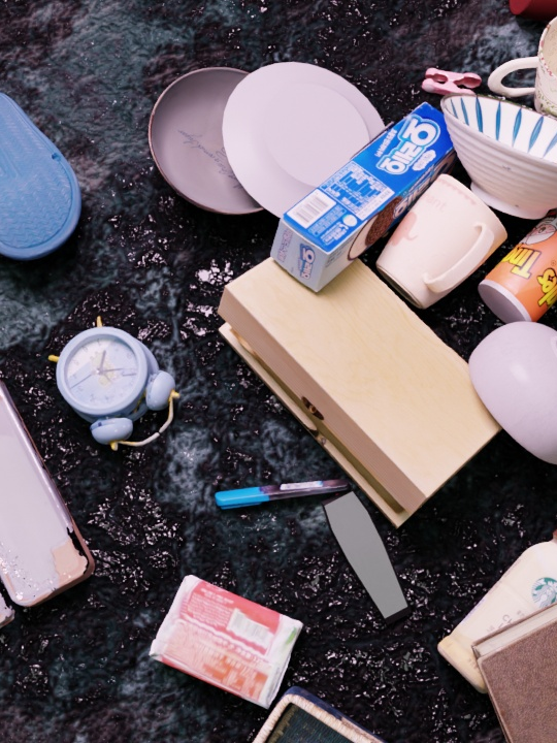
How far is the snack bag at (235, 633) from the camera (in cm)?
82.4
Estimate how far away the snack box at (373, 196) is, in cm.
85.6
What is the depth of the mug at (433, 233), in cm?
86.3
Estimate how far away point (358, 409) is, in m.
0.796
